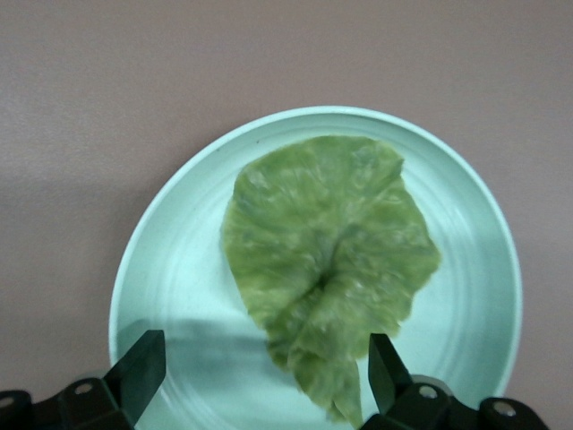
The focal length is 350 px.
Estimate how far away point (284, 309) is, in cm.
17.0
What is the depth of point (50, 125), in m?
0.158
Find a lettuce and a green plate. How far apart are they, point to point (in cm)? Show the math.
Lettuce: pixel (331, 260), depth ≈ 17.6 cm
Green plate: pixel (179, 269), depth ≈ 16.4 cm
Offset across the image ≈ 7.4 cm
Depth offset = 17.6 − 16.4 = 1.2 cm
Straight-line distance = √(offset across the image² + depth offset²) = √(7.4² + 1.2²) = 7.5 cm
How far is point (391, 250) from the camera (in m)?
0.182
